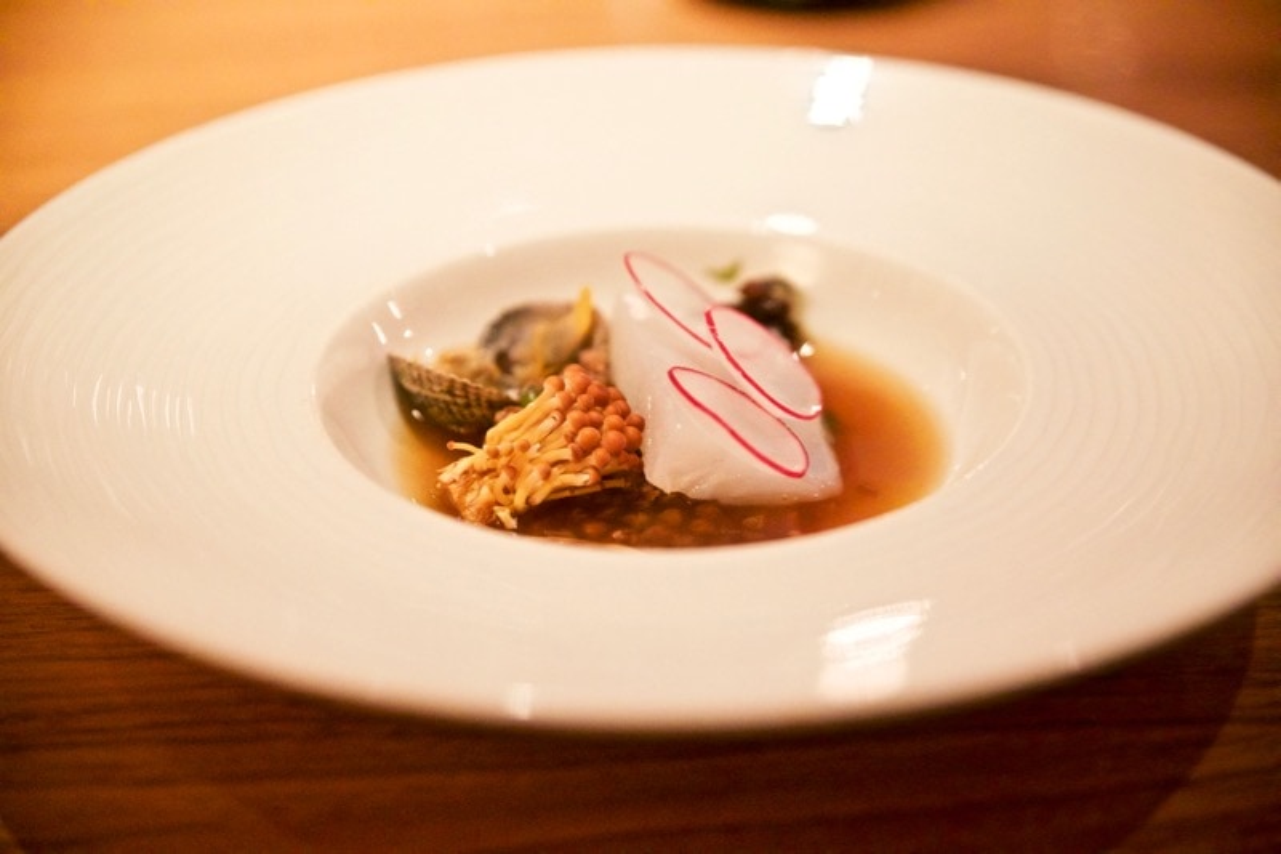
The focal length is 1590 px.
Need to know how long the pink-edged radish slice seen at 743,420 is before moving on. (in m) 0.033
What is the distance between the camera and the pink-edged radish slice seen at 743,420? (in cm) 31.1
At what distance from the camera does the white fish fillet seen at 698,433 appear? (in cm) 30.5
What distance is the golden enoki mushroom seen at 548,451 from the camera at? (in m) 0.312
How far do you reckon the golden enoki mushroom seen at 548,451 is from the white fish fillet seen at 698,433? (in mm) 30
